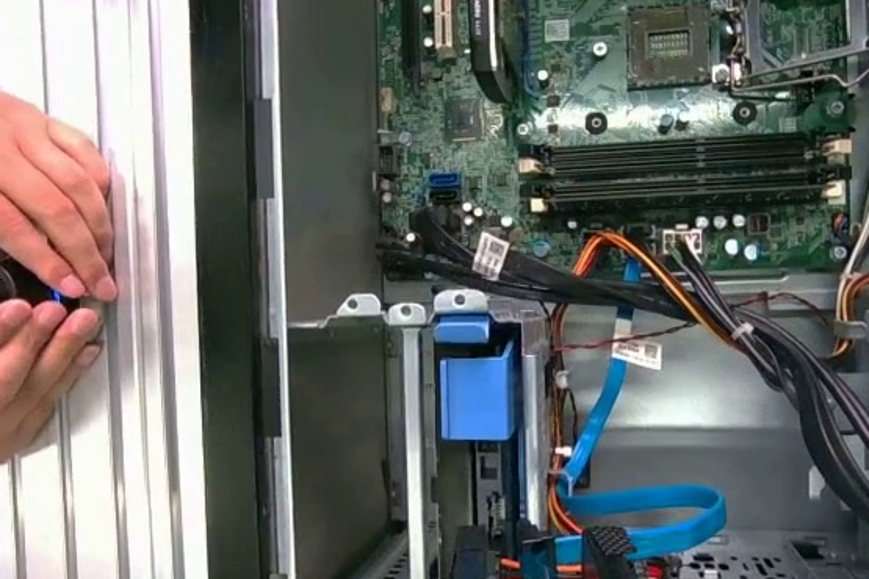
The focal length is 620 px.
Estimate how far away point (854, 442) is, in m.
0.263
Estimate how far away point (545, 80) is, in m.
0.325
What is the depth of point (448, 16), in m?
0.328
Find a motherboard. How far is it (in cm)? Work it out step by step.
Position in the image: (583, 82)
Edges: (379, 102), (850, 102)
Apparent span = 850 - 379 = 471 px
Real span ≈ 24.6 cm
Distance = focal length × real span / apparent span = 620 × 24.6 / 471 = 32.4 cm
